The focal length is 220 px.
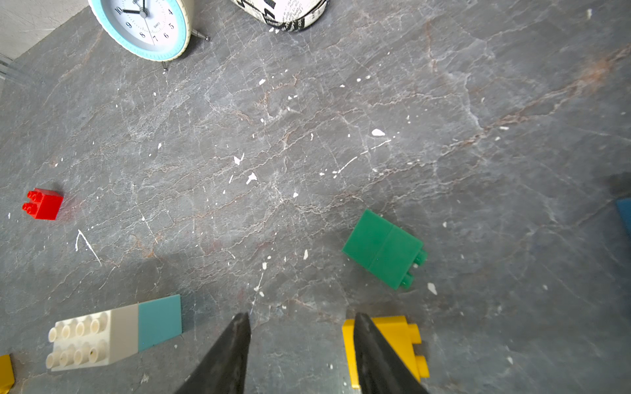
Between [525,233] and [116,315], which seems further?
[116,315]

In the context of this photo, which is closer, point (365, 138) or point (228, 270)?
point (365, 138)

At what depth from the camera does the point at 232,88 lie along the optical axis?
0.739 feet

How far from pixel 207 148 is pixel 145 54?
118mm

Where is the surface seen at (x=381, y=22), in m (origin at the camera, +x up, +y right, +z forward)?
(0.133, 0.063, 0.180)

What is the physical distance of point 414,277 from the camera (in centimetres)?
14.1

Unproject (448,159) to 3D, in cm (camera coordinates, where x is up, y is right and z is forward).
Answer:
(2.3, 9.6, 14.6)

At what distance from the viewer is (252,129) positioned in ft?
0.680

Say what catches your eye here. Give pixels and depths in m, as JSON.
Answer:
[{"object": "loose yellow brick", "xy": [399, 336], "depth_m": 0.125}]

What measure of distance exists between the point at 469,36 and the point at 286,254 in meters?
0.198

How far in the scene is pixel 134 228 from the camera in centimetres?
24.1

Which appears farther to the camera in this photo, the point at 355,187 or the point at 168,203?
the point at 168,203

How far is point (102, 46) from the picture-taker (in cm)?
33.6

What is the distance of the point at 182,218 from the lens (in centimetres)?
21.9

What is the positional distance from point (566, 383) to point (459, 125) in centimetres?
13.9

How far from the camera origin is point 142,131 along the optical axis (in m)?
0.265

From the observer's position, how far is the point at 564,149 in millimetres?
126

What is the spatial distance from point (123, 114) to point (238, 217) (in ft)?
0.749
